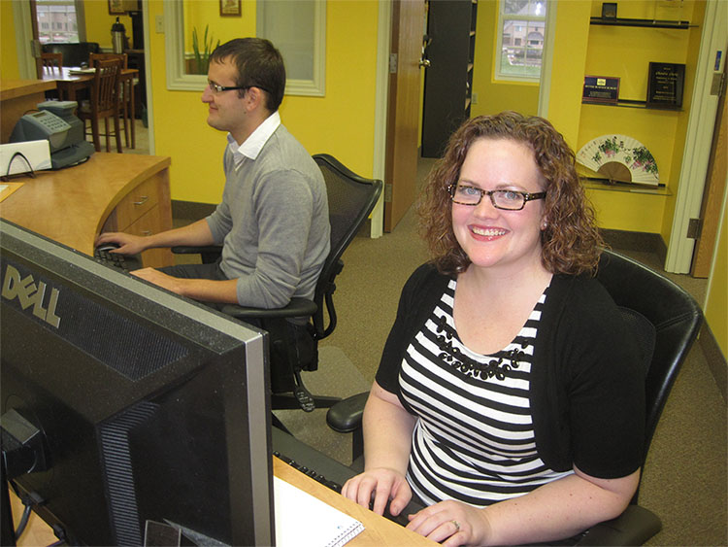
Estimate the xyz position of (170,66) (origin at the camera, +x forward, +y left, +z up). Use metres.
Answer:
(4.60, 1.25, 1.33)

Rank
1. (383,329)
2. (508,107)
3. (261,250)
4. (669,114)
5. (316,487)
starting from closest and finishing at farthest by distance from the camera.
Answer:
(316,487), (261,250), (383,329), (669,114), (508,107)

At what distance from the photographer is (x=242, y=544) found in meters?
0.63

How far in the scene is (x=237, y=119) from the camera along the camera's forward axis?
7.06 feet

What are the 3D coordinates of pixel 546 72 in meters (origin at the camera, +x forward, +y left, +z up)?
(4.08, -1.04, 1.15)

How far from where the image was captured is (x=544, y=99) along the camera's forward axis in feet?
13.6

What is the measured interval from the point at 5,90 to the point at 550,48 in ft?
9.22

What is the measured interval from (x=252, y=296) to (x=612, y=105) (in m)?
3.06

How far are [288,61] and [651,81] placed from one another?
7.13 ft

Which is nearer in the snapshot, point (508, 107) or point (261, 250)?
point (261, 250)

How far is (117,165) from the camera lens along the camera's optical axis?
9.45 ft

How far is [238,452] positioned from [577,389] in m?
0.71

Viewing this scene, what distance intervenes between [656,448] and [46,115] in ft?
8.53

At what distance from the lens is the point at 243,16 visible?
4441 millimetres

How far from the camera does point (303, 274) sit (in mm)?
2084

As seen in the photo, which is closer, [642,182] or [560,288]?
[560,288]

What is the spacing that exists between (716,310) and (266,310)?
2184mm

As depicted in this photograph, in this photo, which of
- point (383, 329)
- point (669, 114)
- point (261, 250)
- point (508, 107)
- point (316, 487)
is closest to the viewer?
point (316, 487)

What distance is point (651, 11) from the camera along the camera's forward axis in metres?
4.01

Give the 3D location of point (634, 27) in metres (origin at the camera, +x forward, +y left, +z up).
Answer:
(4.07, -1.54, 1.40)

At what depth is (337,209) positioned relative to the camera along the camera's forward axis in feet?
7.02

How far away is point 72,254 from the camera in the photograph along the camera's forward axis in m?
0.73
